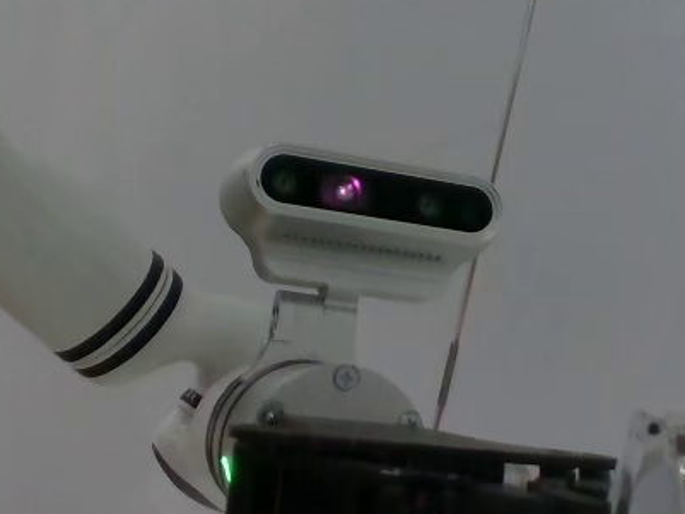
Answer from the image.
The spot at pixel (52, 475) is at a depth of 721 mm.
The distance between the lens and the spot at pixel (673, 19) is 664 mm.
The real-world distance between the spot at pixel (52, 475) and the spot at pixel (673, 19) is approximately 514 mm.
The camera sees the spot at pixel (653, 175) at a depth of 677 mm.
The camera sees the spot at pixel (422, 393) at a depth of 705 mm.
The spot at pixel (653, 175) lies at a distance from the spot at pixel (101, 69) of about 371 mm.
